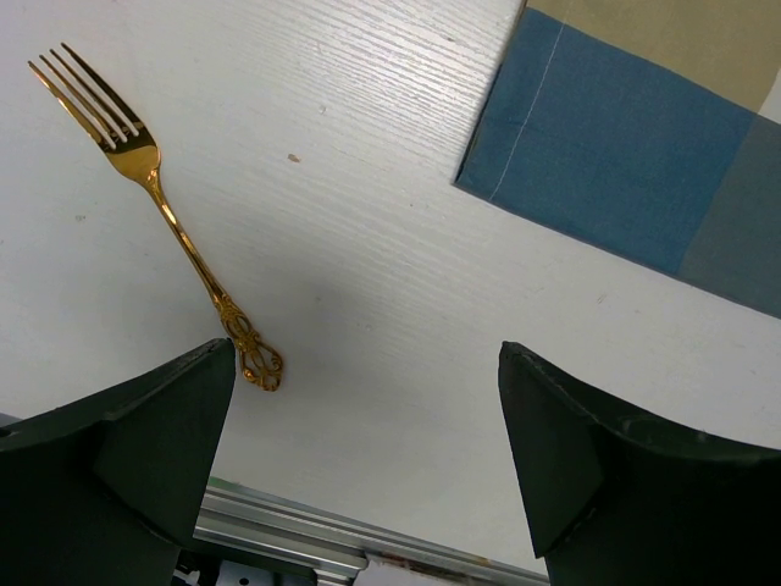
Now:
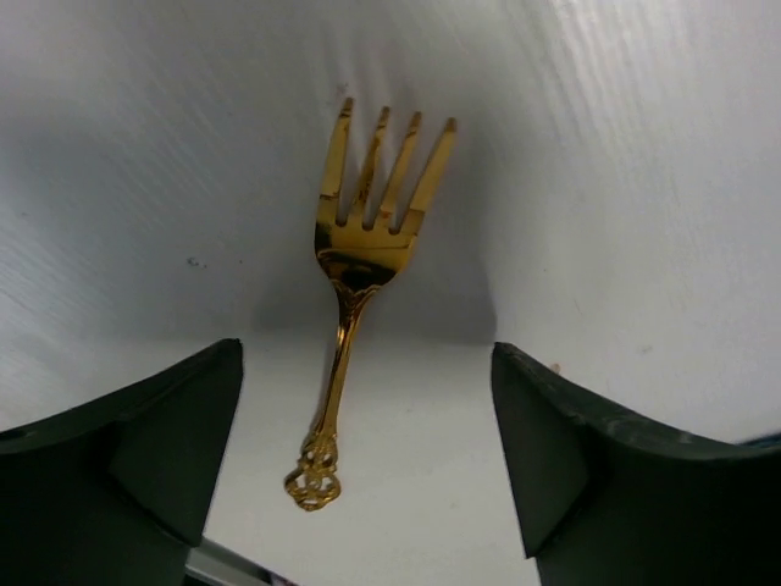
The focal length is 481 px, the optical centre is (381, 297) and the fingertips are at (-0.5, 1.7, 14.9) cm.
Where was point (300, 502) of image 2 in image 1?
[263, 385]
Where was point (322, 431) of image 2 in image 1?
[217, 295]
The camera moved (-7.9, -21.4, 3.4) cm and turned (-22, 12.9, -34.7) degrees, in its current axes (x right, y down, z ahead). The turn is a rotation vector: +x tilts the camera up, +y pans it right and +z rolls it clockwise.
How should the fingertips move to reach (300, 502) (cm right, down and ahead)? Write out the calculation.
Match in image 1: (263, 385)
Lens distortion: small
Corrected for the turn = (263, 385) rotated by (22, -12.9, 34.7) degrees = (163, 78)
Parallax in y = 78 - 502 = -424 px
Pixels from centre = 78 - 297 = -219 px
Depth = (focal length * move down - pixels from centre * move ahead) / parallax = (481 * (-21.4) - (-219) * 3.4) / (-424) = (-10293.4 - (-744.6)) / (-424) = -9548.8 / (-424) = 22.5 cm
Right of the camera = (x - centre x) * depth / focal length = (300 - 381) * 22.5 / 481 = -3.8 cm
Down from the camera = (y - centre y) * depth / focal length = (502 - 297) * 22.5 / 481 = 9.6 cm
From the fingertips = (right, down, depth) - fingertips = (-3.8, 9.6, 22.5) - (-0.5, 1.7, 14.9) = (-3.3, 7.9, 7.6) cm
Between the fingers? no
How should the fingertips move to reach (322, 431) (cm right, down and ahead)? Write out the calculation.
Match in image 1: (217, 295)
Lens distortion: small
Corrected for the turn = (217, 295) rotated by (22, -12.9, 34.7) degrees = (161, -59)
Parallax in y = -59 - 431 = -490 px
Pixels from centre = -59 - 297 = -356 px
Depth = (focal length * move down - pixels from centre * move ahead) / parallax = (481 * (-21.4) - (-356) * 3.4) / (-490) = (-10293.4 - (-1210.4)) / (-490) = -9083 / (-490) = 18.5 cm
Right of the camera = (x - centre x) * depth / focal length = (322 - 381) * 18.5 / 481 = -2.3 cm
Down from the camera = (y - centre y) * depth / focal length = (431 - 297) * 18.5 / 481 = 5.2 cm
From the fingertips = (right, down, depth) - fingertips = (-2.3, 5.2, 18.5) - (-0.5, 1.7, 14.9) = (-1.8, 3.5, 3.6) cm
Between the fingers? no
